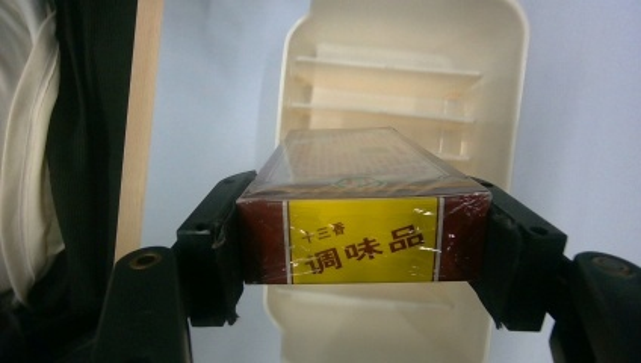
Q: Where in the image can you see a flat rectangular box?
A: x=363, y=204
